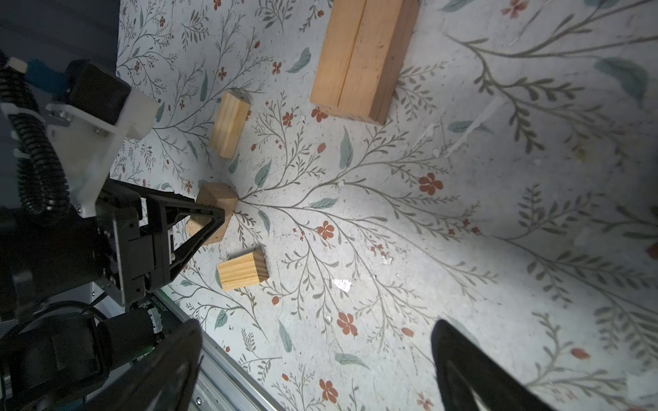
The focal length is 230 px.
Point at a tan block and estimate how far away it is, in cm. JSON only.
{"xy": [243, 271], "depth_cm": 23.6}
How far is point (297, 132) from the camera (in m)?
0.213
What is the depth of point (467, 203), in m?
0.145
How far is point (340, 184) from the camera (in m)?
0.191
